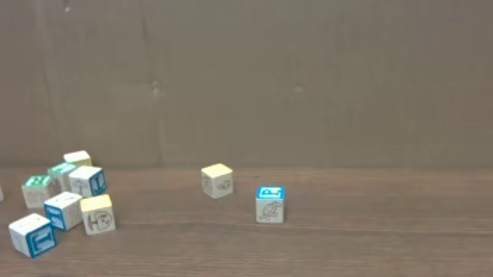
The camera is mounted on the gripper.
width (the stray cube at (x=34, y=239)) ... 3.9 cm
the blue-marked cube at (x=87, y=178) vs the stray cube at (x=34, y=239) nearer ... the stray cube
